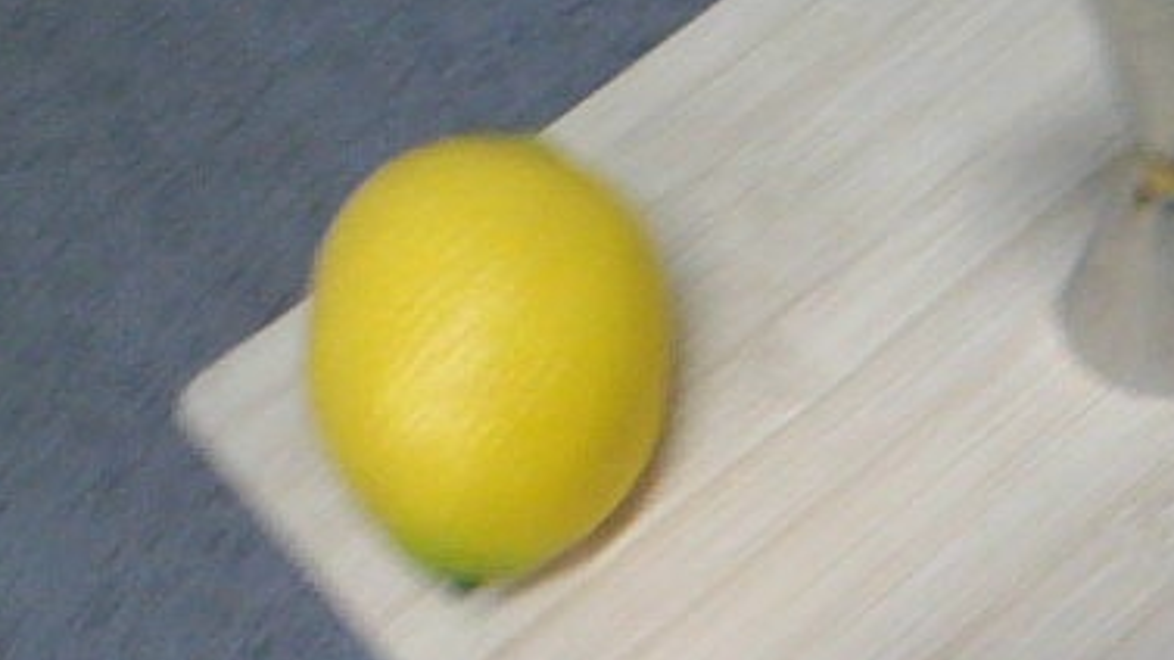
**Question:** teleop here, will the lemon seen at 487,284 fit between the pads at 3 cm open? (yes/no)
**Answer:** No.

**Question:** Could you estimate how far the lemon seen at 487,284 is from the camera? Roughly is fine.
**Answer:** Around 10 in.

